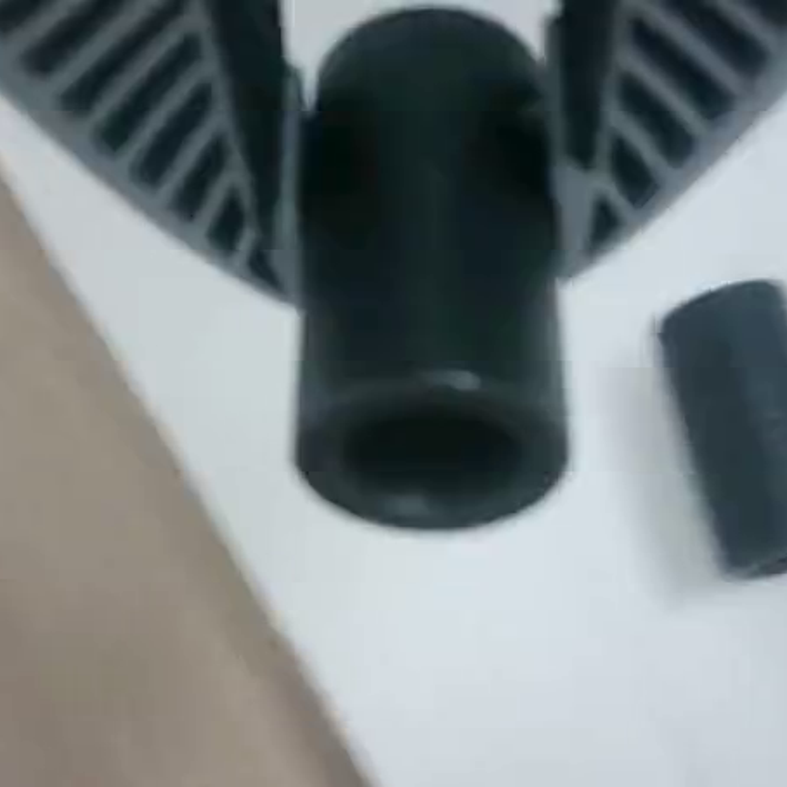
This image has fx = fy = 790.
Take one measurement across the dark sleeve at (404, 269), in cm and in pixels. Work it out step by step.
Actual size ≈ 3.8 cm
Opposite edges: (302, 269), (557, 269)
Size in the image = 557 − 302 = 255 px
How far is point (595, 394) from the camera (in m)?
0.26
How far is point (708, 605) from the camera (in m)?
0.27
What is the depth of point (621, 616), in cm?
26.5
